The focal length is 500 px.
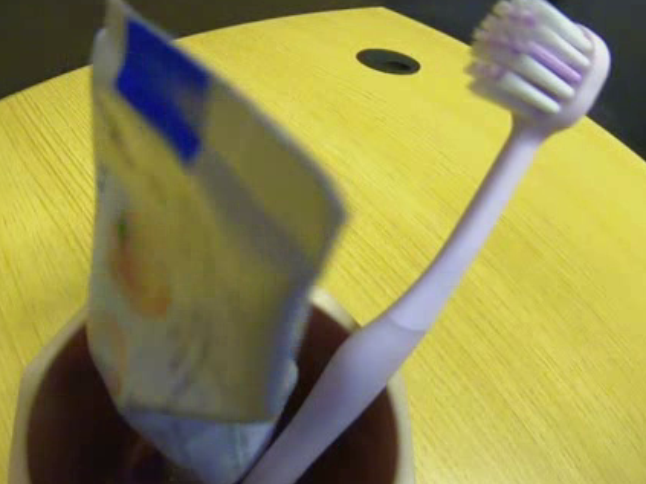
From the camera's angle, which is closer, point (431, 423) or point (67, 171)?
point (431, 423)

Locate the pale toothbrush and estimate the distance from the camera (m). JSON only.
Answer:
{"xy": [445, 267], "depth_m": 0.097}

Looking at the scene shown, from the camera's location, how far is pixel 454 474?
17.5 cm

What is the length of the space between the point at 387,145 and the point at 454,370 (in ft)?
0.563

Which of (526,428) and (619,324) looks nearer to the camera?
(526,428)

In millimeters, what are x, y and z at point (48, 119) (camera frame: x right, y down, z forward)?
(-185, -112, 304)

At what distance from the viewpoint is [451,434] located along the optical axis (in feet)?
0.615

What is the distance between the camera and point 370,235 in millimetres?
256

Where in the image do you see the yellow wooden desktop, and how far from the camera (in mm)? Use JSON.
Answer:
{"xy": [613, 390], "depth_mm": 218}

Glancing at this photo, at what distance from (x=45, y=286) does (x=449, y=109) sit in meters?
0.315

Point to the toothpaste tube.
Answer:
[200,267]

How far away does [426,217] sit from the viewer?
27.3 cm

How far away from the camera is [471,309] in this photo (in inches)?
9.21

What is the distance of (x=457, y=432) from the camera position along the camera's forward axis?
0.188 meters

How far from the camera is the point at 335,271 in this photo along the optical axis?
23.7 cm

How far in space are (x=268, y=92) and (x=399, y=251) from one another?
6.94 inches

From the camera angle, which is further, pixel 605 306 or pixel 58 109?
pixel 58 109

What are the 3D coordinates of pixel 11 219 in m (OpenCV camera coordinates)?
(-0.171, -0.025, 0.237)

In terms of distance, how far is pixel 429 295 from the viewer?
0.311 feet

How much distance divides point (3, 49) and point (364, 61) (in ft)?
0.927
